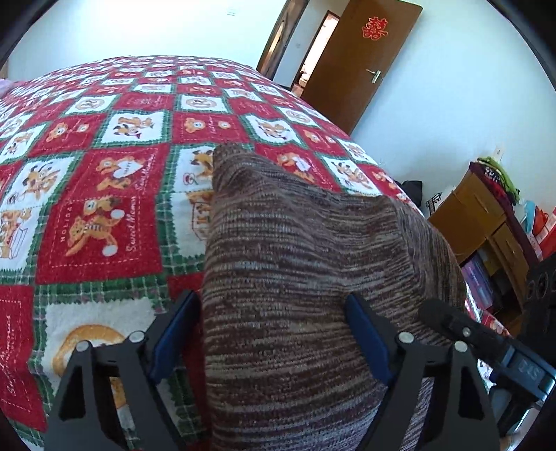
camera-to-pixel 347,174 distance: 33.5 cm
larger camera distance pixel 431,201 or pixel 238,359: pixel 431,201
the brown striped knit garment near 295,278 depth estimate: 10.7 cm
depth order pixel 393,186 vs pixel 382,361 - farther: pixel 393,186
est. distance the brown striped knit garment near 295,278 to pixel 294,61: 448.2 cm
